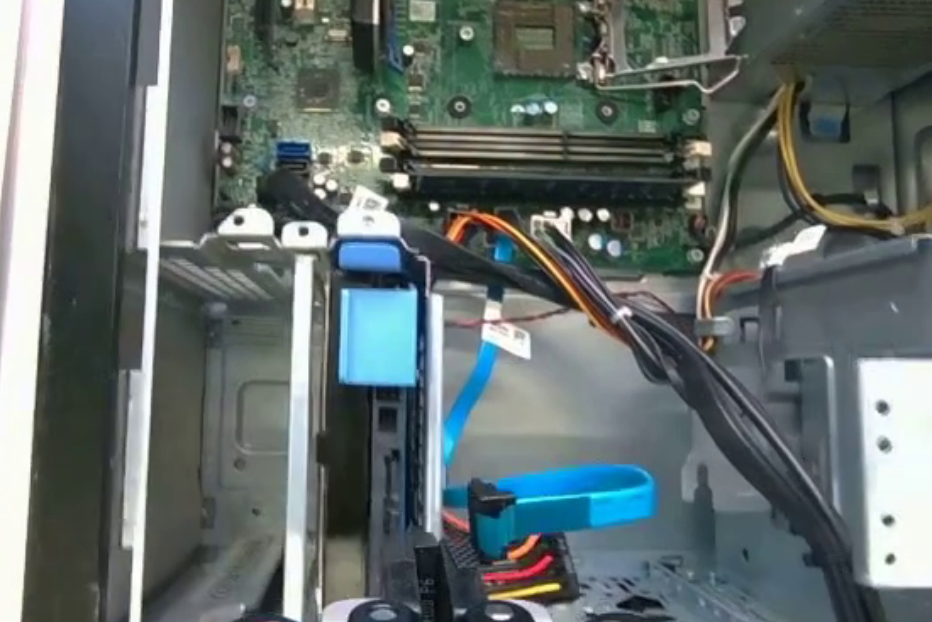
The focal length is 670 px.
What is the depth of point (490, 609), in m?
0.115
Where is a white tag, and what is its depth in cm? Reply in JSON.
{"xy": [500, 334], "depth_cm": 28.4}
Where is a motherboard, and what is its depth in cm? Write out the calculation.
Pixel: (426, 55)
Edge pixels: (222, 83), (693, 83)
Size in pixels = 693 − 222 = 471 px
Real size ≈ 23.5 cm
Distance = focal length × real size / size in pixels = 670 × 23.5 / 471 = 33.4 cm
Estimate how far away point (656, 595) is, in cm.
30.0
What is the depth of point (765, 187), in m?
0.348
